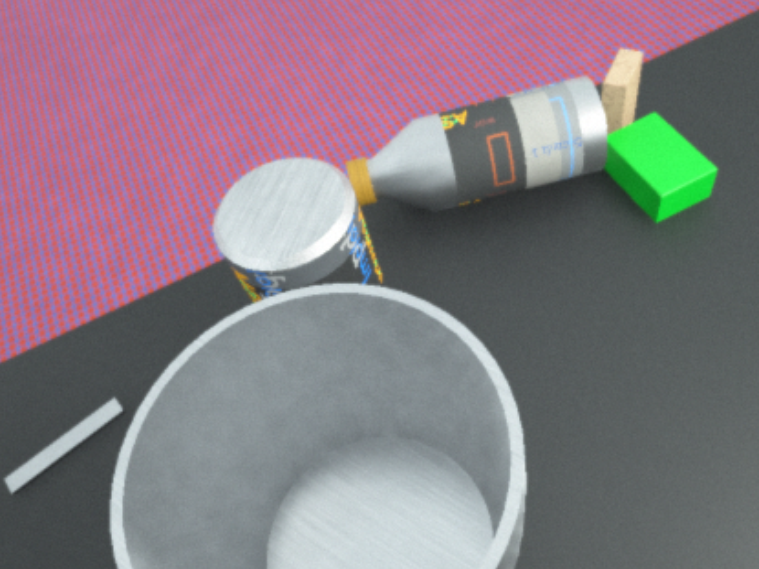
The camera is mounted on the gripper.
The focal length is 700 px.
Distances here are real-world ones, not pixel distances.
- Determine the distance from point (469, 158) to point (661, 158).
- 121 mm
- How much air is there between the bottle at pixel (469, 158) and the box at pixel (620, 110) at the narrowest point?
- 7 mm
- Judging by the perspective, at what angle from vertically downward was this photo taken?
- 37 degrees
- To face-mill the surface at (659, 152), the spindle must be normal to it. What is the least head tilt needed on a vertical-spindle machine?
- 0 degrees
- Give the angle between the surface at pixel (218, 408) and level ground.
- 88 degrees
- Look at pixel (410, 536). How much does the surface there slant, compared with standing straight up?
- 90 degrees
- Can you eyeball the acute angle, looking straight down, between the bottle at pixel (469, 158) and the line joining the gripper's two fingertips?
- 10 degrees
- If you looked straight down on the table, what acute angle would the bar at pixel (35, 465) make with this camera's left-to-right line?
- 39 degrees
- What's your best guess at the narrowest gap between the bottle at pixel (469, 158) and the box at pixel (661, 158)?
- 5 mm
